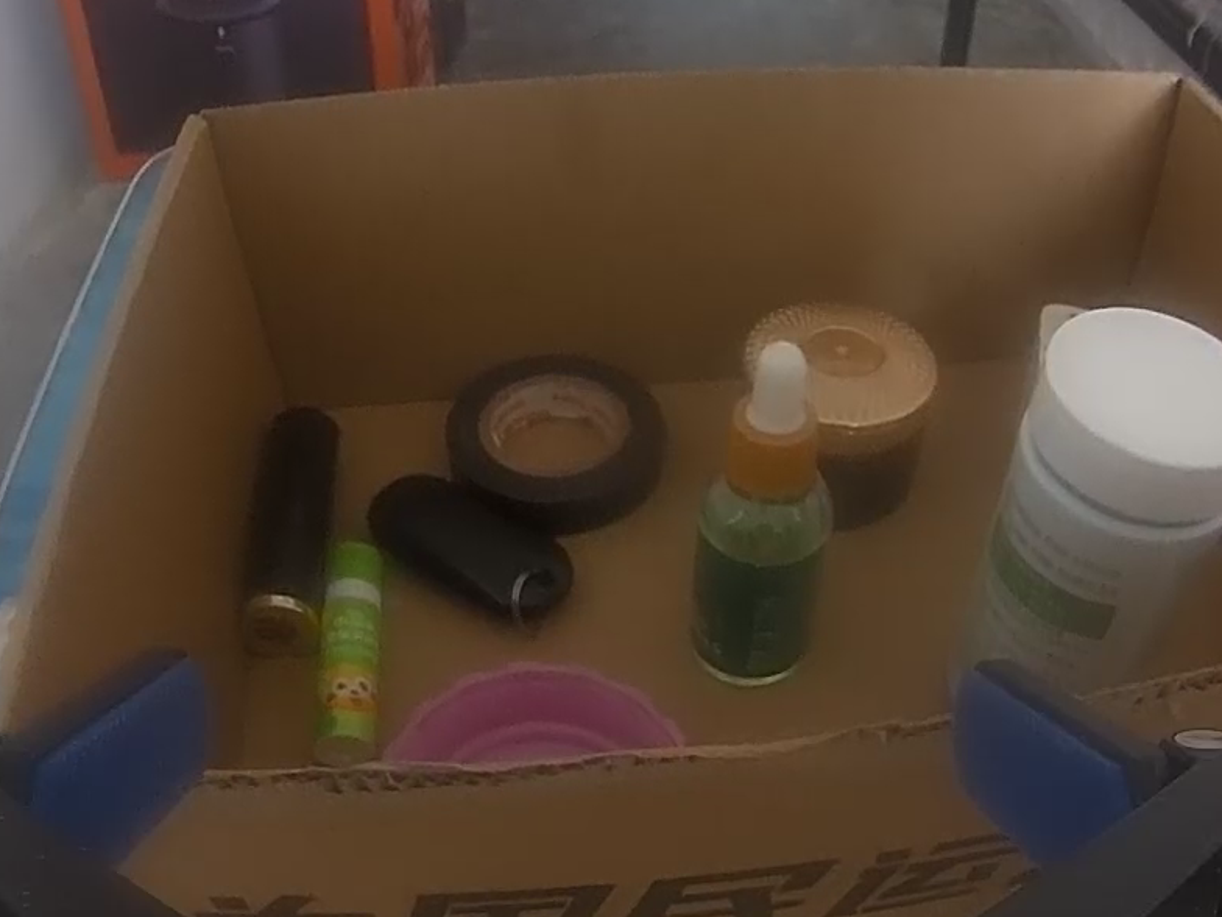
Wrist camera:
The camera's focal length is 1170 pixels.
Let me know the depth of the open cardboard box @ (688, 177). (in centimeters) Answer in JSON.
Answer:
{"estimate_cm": 33.2}
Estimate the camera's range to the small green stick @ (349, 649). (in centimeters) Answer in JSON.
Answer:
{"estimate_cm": 28.3}
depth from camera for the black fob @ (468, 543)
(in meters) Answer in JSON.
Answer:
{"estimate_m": 0.311}
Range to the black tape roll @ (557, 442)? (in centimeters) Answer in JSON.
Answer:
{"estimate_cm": 34.5}
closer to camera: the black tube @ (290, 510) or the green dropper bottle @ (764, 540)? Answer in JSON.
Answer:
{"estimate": "green dropper bottle"}
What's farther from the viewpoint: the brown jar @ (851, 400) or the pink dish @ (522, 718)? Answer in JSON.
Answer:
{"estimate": "brown jar"}
